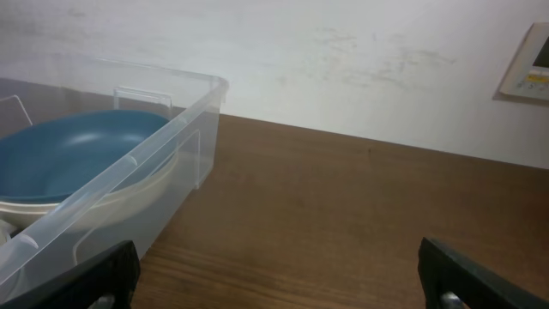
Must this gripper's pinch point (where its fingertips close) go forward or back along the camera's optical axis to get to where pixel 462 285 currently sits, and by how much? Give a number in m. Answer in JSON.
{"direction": "back", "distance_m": 0.023}

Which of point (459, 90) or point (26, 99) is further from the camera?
point (459, 90)

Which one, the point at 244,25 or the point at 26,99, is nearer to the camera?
the point at 26,99

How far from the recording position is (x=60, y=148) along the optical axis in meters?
0.370

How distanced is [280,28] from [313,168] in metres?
0.275

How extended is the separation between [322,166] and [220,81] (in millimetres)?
225

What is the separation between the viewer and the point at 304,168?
473 millimetres

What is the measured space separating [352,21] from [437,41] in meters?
0.154

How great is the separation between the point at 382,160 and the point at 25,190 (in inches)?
21.14

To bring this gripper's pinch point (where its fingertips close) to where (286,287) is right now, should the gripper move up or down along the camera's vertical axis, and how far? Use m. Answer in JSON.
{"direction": "down", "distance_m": 0.098}

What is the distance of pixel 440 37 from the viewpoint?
488 mm

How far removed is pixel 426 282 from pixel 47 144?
44.3cm

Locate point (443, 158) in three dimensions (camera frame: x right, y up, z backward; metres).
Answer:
(0.353, -0.010, -0.571)

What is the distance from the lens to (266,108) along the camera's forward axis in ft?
2.023

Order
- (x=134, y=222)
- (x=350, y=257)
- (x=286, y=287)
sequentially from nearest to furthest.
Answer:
(x=134, y=222) < (x=286, y=287) < (x=350, y=257)

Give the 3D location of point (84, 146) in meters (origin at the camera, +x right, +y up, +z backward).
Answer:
(-0.263, 0.010, -0.387)

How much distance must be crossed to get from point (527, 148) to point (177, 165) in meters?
0.669

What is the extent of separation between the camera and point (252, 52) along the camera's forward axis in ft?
1.851

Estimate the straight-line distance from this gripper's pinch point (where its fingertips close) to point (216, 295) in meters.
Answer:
0.198

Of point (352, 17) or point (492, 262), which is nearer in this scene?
point (492, 262)

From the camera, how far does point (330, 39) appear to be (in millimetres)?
523

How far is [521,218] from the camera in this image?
0.421 meters

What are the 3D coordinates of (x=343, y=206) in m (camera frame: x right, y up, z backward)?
(0.102, -0.075, -0.396)

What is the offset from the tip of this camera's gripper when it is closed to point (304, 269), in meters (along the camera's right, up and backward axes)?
(0.035, -0.089, -0.200)

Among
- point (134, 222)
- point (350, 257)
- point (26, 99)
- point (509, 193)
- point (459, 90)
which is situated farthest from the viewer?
point (459, 90)

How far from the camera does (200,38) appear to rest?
569mm

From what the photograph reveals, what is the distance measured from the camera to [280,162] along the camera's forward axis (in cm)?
48.1
